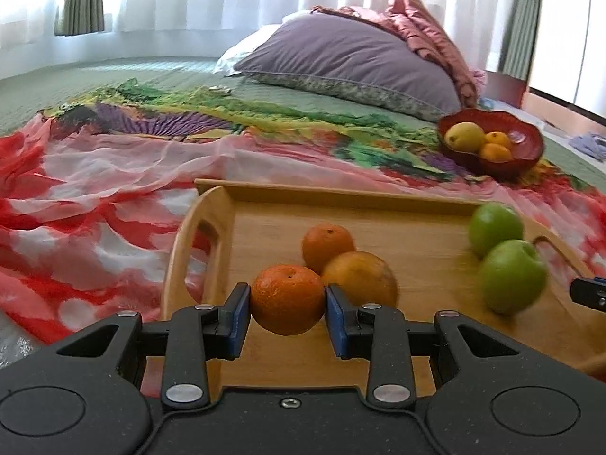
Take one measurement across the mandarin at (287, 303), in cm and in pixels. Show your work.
Actual size ≈ 3.0 cm
Edges: (287, 264), (287, 336)
Apparent size = 336 - 264 = 72 px
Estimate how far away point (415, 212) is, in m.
0.364
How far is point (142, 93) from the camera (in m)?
0.773
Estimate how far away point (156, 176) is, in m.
0.364
